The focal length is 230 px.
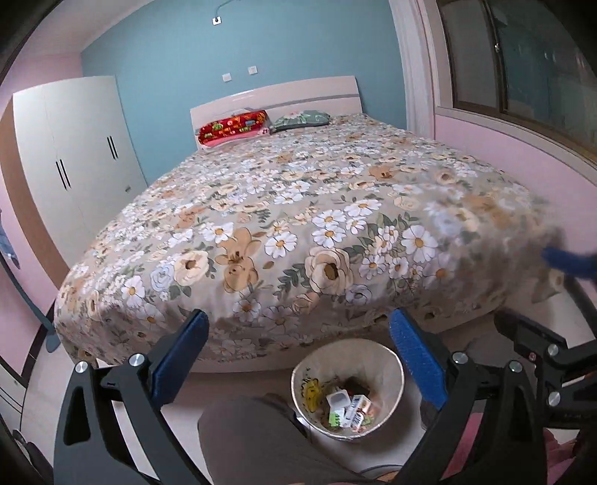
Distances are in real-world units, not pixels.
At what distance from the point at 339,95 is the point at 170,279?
232.6cm

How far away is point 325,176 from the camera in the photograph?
2.295ft

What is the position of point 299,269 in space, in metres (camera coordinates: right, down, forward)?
(-0.002, 0.038, 0.400)

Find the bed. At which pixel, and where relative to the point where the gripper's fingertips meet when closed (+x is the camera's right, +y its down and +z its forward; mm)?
(284, 208), offset (-42, -133, 429)

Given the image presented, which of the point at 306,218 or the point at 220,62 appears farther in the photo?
the point at 220,62

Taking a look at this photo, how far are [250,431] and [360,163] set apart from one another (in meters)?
0.82

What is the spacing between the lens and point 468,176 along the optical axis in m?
0.57

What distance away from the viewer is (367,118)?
184.4 cm

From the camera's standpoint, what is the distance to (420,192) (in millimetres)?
503

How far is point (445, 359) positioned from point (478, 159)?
3.251 ft

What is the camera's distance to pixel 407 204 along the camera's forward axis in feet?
1.51

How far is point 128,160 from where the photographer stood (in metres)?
1.97

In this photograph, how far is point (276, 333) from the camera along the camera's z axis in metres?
0.43

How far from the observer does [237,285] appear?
40.0 cm

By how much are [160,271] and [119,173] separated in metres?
2.35

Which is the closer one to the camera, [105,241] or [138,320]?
[138,320]

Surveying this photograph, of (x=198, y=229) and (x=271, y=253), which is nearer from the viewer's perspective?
(x=271, y=253)

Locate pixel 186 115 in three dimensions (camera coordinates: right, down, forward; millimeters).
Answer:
(-1248, -1449, 1959)
